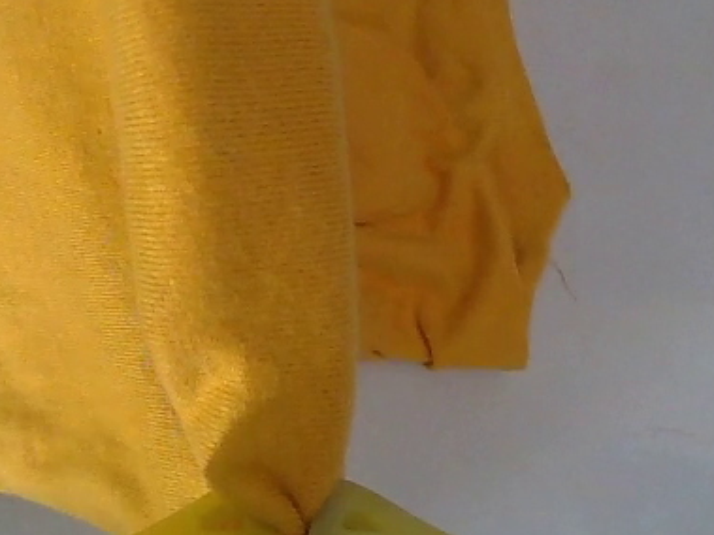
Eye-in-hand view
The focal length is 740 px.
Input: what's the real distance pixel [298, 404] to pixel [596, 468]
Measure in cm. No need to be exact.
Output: 27 cm
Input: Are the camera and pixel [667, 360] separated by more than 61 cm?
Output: No
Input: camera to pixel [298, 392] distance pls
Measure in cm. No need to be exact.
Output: 8 cm
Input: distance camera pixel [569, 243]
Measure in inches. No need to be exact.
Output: 12 in
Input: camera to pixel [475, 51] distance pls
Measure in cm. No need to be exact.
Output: 27 cm
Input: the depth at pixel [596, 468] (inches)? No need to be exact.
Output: 13 in
